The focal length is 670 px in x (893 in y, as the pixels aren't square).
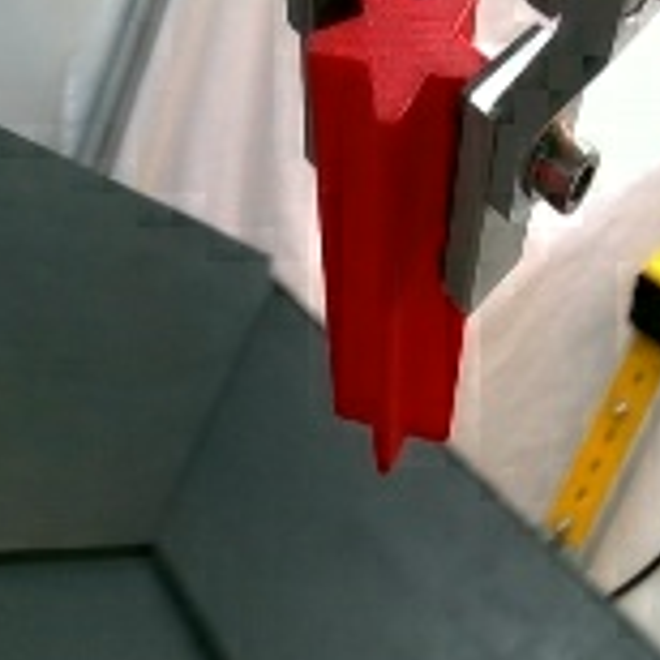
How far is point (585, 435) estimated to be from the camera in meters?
0.541

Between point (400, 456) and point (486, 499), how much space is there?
2.69 inches

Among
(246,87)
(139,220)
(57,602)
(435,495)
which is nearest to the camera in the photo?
(57,602)

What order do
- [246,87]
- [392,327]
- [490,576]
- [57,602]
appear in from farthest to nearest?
[246,87] > [490,576] > [57,602] > [392,327]

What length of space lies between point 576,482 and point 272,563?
0.774 feet

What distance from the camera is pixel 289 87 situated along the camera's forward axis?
787 millimetres

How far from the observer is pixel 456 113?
116mm

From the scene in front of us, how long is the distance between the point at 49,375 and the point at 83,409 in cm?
2.9

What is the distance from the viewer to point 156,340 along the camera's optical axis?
1.710 ft

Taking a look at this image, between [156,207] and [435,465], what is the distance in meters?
0.266

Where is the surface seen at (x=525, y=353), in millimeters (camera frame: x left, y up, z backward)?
(-169, -15, -574)

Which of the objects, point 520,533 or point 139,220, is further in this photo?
point 139,220

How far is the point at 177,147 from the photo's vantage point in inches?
35.24

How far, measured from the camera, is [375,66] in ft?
0.382

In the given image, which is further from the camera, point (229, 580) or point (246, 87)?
point (246, 87)

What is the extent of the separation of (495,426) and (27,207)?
38.7 centimetres

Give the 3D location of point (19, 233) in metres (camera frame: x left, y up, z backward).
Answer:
(0.202, 0.047, -0.446)

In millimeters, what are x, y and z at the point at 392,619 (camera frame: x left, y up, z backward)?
(-41, -143, -439)

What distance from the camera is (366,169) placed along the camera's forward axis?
0.119 metres

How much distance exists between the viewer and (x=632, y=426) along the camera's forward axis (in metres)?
0.491

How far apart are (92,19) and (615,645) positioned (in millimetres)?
900

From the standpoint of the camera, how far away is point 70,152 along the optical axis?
3.230 feet

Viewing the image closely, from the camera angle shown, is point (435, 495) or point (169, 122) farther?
point (169, 122)
